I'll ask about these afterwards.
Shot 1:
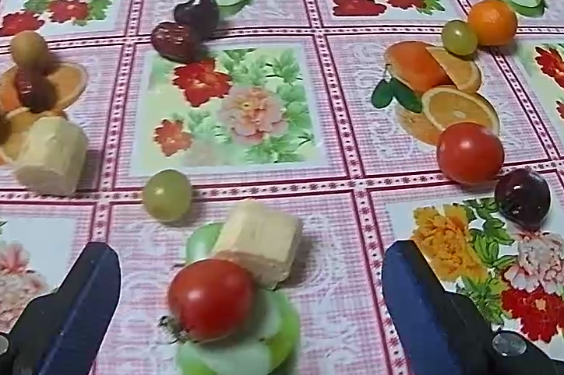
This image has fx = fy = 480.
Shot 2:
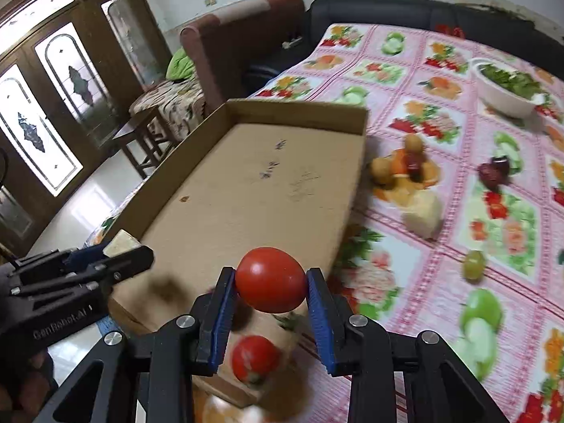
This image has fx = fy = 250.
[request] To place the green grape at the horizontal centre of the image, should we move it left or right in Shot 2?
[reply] left
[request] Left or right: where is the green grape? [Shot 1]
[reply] left
